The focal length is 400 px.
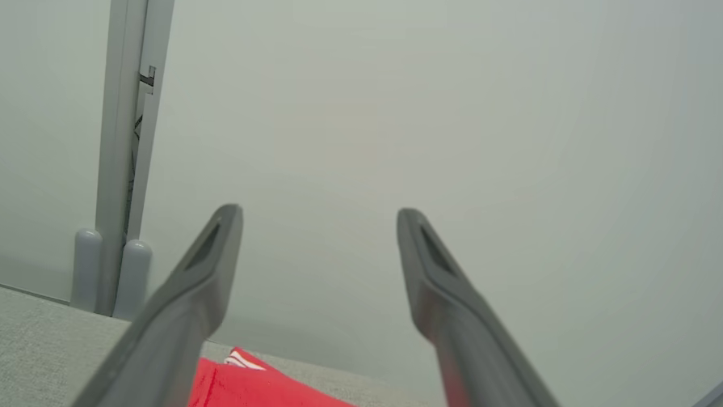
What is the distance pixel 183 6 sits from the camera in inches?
16.73

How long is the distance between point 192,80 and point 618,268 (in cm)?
69.8

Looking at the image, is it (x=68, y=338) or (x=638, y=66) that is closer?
(x=68, y=338)

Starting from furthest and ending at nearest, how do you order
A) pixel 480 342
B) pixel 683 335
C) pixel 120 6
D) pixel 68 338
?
pixel 683 335, pixel 120 6, pixel 68 338, pixel 480 342

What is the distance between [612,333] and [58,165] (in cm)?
94.1

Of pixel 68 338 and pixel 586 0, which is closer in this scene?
pixel 68 338

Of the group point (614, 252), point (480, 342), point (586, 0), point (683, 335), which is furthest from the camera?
point (683, 335)

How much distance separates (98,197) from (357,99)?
39.1cm

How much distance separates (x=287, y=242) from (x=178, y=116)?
0.236 m

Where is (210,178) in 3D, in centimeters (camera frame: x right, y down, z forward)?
(-21.1, -3.5, 53.1)

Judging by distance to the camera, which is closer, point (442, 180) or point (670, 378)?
point (442, 180)

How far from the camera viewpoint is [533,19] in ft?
1.538

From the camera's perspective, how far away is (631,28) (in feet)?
1.585

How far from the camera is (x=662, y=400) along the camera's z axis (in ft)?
2.790

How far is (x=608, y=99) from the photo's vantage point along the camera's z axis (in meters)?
0.525

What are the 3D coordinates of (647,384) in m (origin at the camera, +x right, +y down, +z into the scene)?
(0.565, 0.359, 0.822)

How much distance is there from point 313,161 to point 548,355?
1.882 ft

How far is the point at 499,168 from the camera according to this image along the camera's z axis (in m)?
0.561

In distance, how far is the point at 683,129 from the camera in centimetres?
55.3

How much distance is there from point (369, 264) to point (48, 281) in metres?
0.520

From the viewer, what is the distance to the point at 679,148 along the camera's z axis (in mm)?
567

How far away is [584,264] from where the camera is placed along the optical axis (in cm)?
65.6

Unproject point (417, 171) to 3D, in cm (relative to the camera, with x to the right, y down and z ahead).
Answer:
(7.5, -4.5, 55.3)
